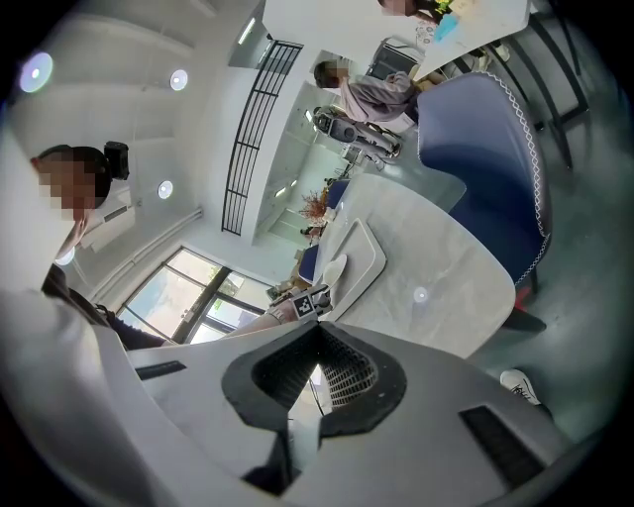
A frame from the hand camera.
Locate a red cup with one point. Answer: red cup not visible
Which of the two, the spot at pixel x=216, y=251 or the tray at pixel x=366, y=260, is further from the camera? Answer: spot at pixel x=216, y=251
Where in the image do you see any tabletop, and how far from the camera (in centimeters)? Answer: x=436, y=249, 19 cm
